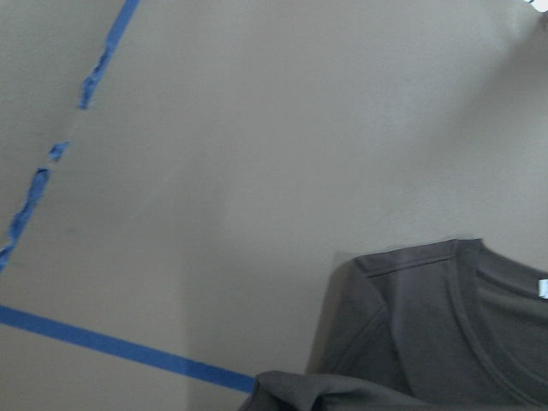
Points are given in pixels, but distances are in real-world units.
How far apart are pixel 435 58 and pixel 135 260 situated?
0.306 metres

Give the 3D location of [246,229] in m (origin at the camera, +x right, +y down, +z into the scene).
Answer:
(-0.020, 0.016, 0.283)

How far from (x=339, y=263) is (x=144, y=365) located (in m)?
0.147

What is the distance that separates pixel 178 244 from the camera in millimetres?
272

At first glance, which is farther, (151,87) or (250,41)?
(250,41)

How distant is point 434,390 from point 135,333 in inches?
8.05

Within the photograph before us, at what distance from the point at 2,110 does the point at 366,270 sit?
0.281 m

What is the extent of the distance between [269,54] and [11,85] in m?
0.192

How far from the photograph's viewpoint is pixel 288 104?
318 millimetres

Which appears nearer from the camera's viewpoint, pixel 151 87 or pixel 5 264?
pixel 5 264

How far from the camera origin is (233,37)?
1.068 ft

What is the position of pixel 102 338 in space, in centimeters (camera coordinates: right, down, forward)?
(-10.7, 8.1, 24.7)

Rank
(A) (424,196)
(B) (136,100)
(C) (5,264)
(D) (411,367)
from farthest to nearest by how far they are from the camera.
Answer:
(A) (424,196)
(B) (136,100)
(D) (411,367)
(C) (5,264)

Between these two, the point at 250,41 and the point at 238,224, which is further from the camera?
the point at 250,41

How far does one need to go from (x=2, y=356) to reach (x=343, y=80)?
31.0cm

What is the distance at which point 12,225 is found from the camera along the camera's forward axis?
25.6 cm

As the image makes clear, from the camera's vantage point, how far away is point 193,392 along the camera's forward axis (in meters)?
0.249

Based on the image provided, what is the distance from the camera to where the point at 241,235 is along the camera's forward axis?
0.924ft

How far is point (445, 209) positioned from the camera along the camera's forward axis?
318 millimetres

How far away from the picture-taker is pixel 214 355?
0.256m

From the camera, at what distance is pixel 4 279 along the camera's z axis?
246mm

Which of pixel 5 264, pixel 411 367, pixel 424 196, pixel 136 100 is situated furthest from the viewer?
pixel 424 196

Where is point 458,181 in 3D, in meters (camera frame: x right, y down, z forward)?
(0.151, -0.021, 0.328)
